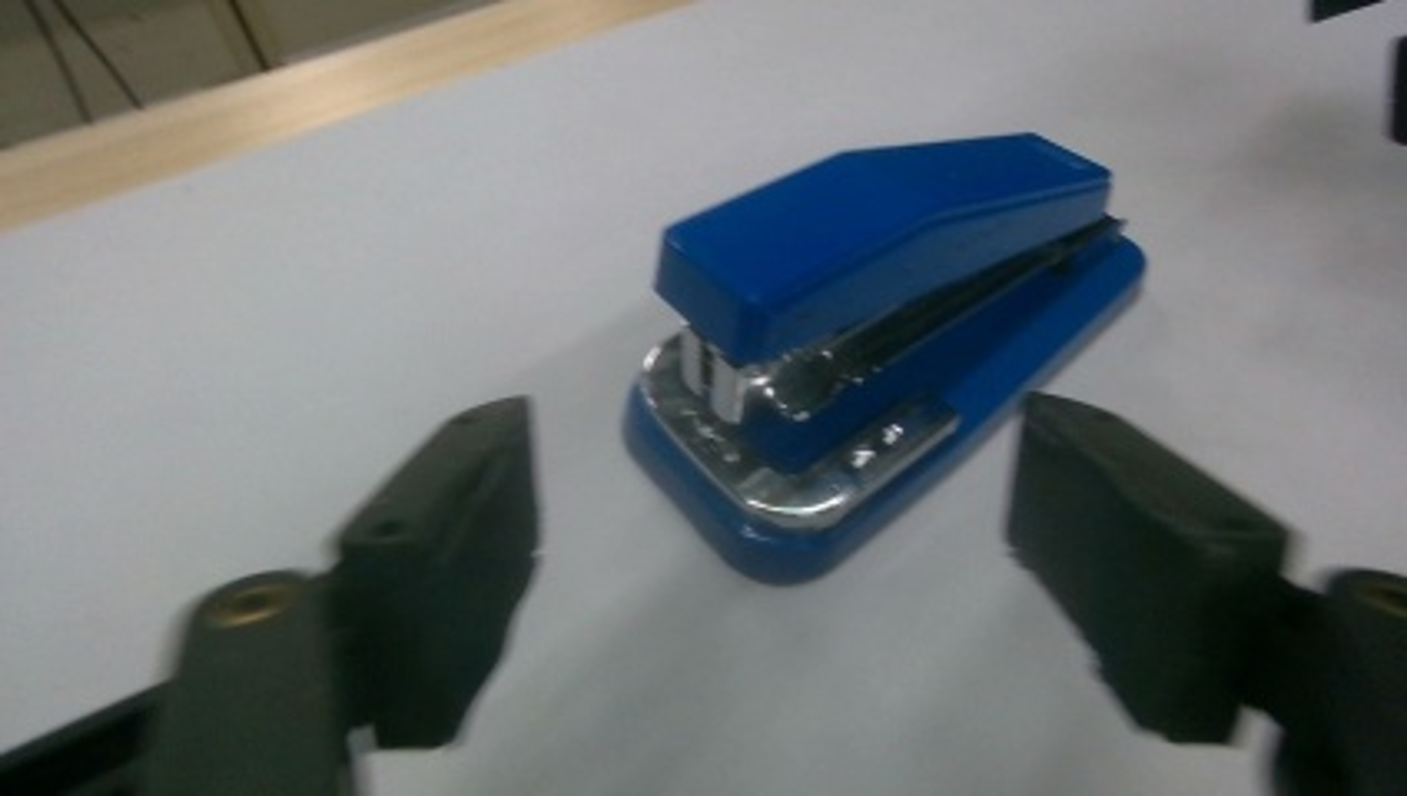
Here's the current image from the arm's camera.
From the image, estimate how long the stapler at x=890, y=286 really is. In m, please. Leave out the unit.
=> 0.116
